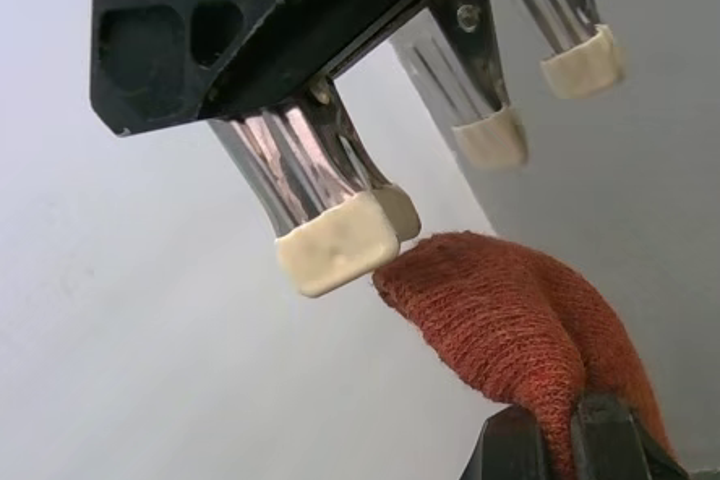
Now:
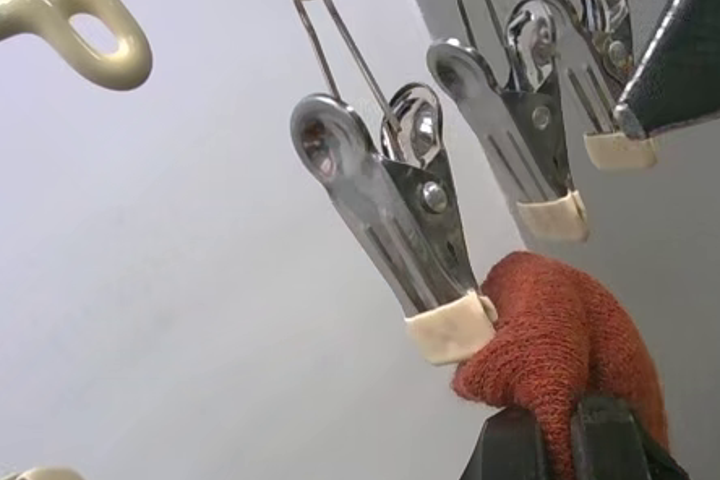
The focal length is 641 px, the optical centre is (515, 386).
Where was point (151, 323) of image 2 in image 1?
[96, 312]
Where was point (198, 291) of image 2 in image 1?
[141, 275]
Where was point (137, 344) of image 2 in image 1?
[83, 335]
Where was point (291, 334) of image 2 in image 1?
[243, 312]
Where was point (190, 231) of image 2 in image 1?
[125, 213]
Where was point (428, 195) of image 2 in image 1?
moved
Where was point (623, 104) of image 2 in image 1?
moved
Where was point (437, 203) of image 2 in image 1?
moved
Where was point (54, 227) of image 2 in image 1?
out of view
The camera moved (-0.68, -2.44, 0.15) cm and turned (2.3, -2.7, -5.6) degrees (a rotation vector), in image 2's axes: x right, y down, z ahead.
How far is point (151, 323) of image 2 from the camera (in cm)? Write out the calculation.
In image 1: (96, 312)
Lens distortion: too large to triangulate
Depth ~ 66.8 cm
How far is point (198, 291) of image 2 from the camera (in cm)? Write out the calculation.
In image 1: (141, 275)
Lens distortion: too large to triangulate
Depth ~ 69.5 cm
